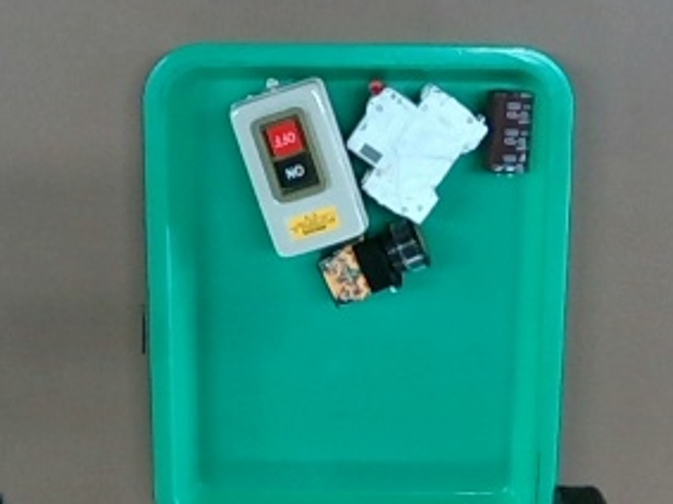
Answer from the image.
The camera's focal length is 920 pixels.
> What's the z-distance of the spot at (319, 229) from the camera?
Approx. 21.8 in.
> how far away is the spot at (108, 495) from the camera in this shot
Approx. 25.9 in.
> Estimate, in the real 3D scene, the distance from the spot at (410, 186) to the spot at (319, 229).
Approx. 2.4 in.
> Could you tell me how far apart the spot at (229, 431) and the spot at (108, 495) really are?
Approx. 3.9 in.
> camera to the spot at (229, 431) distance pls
Approx. 25.3 in.
